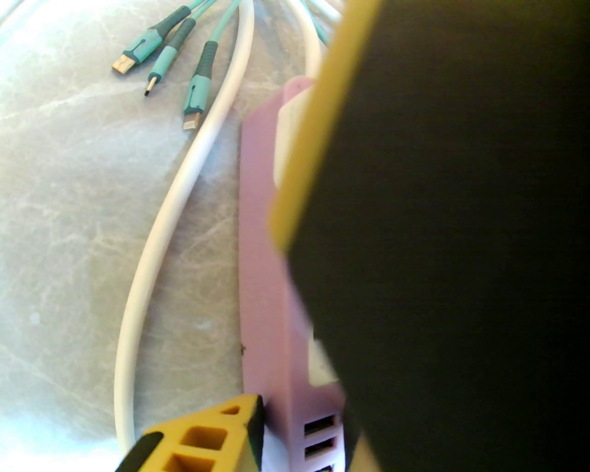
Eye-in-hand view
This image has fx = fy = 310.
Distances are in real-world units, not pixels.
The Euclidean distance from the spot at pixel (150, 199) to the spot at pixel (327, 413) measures 8.9 centimetres.
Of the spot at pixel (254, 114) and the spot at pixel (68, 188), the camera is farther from the spot at pixel (254, 114).
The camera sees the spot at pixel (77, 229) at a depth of 8.1 centimetres.
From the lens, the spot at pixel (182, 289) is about 9.9 centimetres away.
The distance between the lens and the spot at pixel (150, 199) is 9.5 centimetres.
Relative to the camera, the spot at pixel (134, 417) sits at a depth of 8.5 centimetres.
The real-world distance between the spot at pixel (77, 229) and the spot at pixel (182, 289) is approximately 4.3 centimetres.
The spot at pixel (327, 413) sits 8.3 centimetres from the camera.
